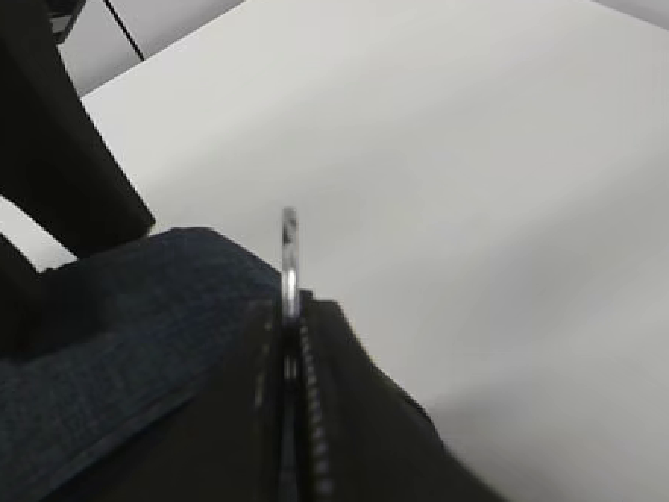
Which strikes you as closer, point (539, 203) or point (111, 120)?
point (539, 203)

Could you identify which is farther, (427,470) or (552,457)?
(552,457)

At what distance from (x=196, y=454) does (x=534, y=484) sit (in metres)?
0.279

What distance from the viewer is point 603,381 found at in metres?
0.349

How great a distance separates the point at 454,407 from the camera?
0.366m

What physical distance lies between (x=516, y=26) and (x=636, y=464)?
376 millimetres

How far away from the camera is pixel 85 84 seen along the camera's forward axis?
2.537 ft

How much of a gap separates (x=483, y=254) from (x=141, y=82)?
1.567ft

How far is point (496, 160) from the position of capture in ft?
1.579

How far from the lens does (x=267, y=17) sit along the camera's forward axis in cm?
76.8

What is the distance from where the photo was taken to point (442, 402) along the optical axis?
370 millimetres

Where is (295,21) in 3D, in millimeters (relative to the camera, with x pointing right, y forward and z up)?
(-40, 736, 231)

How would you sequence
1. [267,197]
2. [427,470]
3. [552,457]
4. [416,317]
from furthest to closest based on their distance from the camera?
[267,197], [416,317], [552,457], [427,470]

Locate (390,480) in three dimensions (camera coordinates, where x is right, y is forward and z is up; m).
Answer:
(0.005, 0.073, -0.022)

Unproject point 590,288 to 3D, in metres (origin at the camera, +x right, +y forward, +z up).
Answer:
(0.129, 0.387, -0.019)

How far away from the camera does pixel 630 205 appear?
1.365ft

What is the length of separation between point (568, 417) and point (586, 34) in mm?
318

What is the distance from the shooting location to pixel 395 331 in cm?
41.2

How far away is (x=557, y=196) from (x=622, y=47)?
151mm

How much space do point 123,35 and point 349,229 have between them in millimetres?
421

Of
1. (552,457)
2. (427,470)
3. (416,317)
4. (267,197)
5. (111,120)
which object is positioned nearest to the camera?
(427,470)

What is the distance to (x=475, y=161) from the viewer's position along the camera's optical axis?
48.7 centimetres
